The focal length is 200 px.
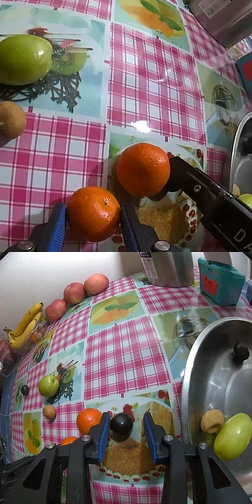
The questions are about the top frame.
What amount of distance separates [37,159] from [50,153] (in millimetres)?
10

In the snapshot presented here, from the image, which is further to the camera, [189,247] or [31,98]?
[189,247]

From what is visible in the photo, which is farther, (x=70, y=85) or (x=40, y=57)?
(x=70, y=85)

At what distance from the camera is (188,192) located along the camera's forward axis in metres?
0.13

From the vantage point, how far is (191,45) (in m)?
0.26

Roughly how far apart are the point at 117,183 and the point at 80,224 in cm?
5.6

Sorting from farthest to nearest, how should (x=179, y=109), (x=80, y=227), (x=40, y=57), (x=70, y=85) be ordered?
(x=179, y=109)
(x=70, y=85)
(x=40, y=57)
(x=80, y=227)

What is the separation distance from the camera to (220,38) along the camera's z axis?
1.029ft

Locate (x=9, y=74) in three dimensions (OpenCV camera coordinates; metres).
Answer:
(-0.075, -0.038, 0.112)

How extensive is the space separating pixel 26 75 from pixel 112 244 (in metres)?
0.14

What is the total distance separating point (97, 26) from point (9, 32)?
0.09 metres

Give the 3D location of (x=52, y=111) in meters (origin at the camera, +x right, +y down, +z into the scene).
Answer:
(-0.055, -0.012, 0.141)

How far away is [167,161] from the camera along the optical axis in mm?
138

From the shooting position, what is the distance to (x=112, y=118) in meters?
0.16

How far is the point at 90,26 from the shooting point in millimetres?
183

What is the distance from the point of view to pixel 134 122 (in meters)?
0.17

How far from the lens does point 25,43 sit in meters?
0.11

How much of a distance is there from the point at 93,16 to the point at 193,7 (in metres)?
0.23

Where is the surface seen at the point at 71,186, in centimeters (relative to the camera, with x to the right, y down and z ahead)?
(-3.9, 4.3, 13.3)

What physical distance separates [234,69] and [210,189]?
11.31 inches

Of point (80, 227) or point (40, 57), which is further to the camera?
point (40, 57)

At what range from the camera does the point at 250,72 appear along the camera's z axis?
0.987 ft

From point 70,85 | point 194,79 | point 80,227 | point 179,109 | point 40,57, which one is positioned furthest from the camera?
point 194,79
